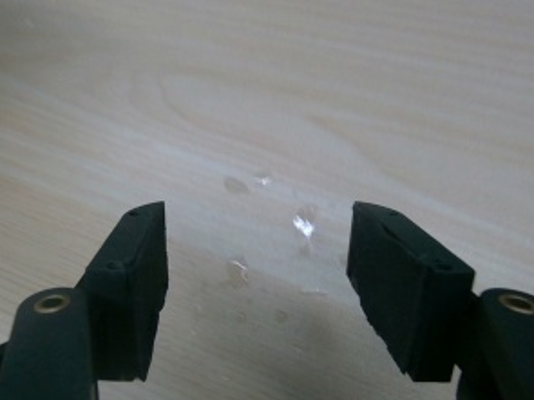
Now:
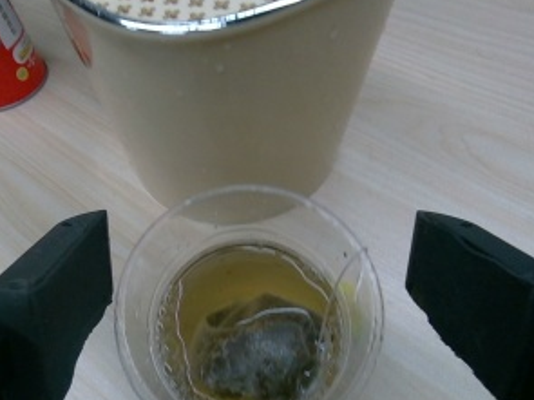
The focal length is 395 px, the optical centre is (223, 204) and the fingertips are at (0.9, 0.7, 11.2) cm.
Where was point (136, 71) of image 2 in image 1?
out of view
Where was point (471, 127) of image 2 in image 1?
[175, 66]
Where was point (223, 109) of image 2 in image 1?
out of view
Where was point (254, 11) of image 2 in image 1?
out of view
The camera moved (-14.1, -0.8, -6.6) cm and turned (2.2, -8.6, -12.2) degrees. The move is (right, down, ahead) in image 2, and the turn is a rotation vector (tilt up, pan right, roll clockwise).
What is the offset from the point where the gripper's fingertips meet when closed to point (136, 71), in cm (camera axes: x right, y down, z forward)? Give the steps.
In image 1: out of view, so can't triangulate
Depth by eye: about 13.7 cm
Right of the camera = (x - centre x) * depth / focal length = (136 - 223) * 13.7 / 395 = -3.0 cm
Down from the camera = (y - centre y) * depth / focal length = (71 - 204) * 13.7 / 395 = -4.6 cm
Offset = (right, down, depth) - fingertips = (-3.0, -4.6, 13.7) - (0.9, 0.7, 11.2) = (-3.9, -5.3, 2.5) cm
Between the fingers? no
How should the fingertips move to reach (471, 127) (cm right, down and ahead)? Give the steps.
In image 1: (175, 66)
Lens distortion: small
With the camera's turn undone = (175, 66) rotated by (-2.2, 8.6, 12.2) degrees = (262, 82)
Disparity in x = 262 - 471 = -209 px
Pixels from centre = 262 - 223 = 39 px
Depth = (focal length * move right - pixels from centre * move ahead) / disparity = (395 * (-14.1) - 39 * (-6.6)) / (-209) = (-5569.5 - (-257.4)) / (-209) = -5312.1 / (-209) = 25.4 cm
Right of the camera: about 16.1 cm
Down from the camera: about -5.0 cm
Offset = (right, down, depth) - fingertips = (16.1, -5.0, 25.4) - (0.9, 0.7, 11.2) = (15.2, -5.7, 14.2) cm
Between the fingers? no
